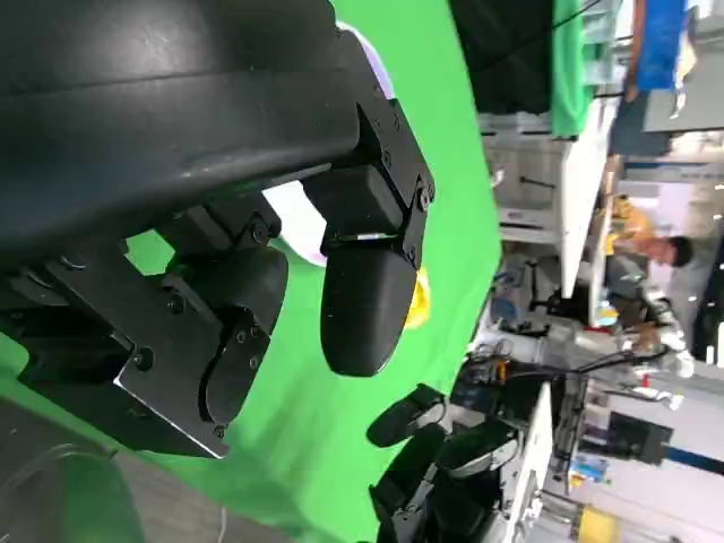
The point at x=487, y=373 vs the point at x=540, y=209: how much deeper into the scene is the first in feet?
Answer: 4.2 ft.
